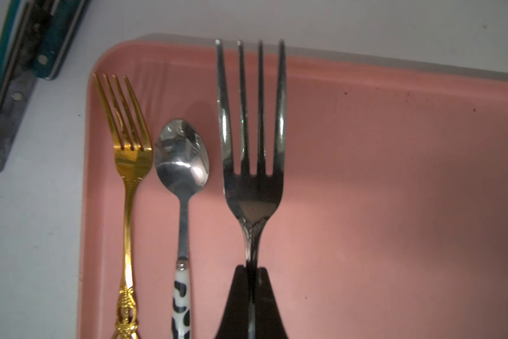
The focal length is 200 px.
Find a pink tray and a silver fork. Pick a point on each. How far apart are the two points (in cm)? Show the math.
Pink tray: at (400, 238), depth ~ 15.9 cm
Silver fork: at (260, 204), depth ~ 9.2 cm
Offset across the image ~ 12.2 cm
Depth offset = 15.9 - 9.2 = 6.7 cm
Distance = sqrt(offset across the image**2 + depth offset**2) = sqrt(12.2**2 + 6.7**2) = 13.9 cm
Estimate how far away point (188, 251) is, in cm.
15.2
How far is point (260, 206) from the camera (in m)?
0.092
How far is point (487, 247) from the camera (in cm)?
16.3
